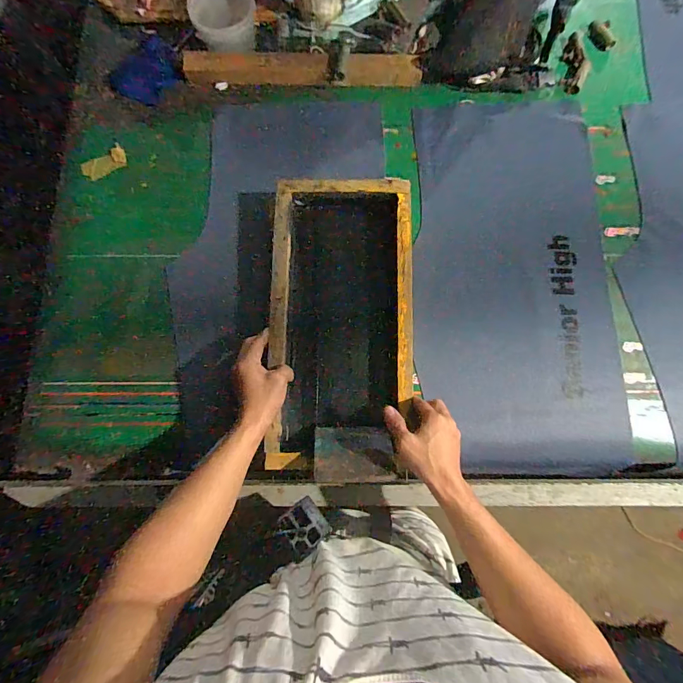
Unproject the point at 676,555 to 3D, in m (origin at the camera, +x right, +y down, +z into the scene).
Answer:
(1.264, 0.808, 1.485)

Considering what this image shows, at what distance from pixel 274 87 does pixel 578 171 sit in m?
0.59

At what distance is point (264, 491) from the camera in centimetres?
61.3

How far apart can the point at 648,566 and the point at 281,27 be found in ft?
6.74

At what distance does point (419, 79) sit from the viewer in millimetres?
739

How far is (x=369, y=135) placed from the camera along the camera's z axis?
0.73 meters

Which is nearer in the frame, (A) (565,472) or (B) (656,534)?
(A) (565,472)

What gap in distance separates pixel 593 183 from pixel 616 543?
144.7 cm

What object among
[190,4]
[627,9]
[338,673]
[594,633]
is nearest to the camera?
[338,673]

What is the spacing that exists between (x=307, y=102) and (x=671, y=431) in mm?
838

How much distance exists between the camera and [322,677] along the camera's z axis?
0.26m

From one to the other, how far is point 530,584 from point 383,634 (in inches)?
7.57

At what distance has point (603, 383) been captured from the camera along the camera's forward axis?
622mm

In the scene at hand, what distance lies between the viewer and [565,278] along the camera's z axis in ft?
2.18

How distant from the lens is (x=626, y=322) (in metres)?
0.64

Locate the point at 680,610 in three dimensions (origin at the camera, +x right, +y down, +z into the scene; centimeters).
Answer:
(123.7, 98.1, 143.4)

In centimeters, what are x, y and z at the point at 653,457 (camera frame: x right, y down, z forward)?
(47.7, 17.7, 60.1)

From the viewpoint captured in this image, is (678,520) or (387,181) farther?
(678,520)

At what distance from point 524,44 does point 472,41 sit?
9.7 cm

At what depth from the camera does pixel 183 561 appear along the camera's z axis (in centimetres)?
41.8

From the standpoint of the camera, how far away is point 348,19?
2.497 feet

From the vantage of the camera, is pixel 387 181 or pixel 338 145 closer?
pixel 387 181

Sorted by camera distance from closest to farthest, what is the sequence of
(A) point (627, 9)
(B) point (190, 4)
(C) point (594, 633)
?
(C) point (594, 633) → (B) point (190, 4) → (A) point (627, 9)
